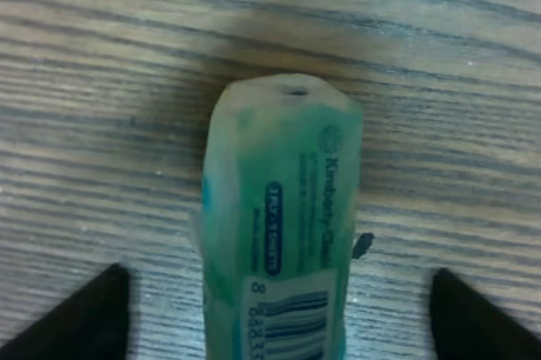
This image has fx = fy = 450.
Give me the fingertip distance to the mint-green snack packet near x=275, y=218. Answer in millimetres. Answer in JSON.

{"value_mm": 27}

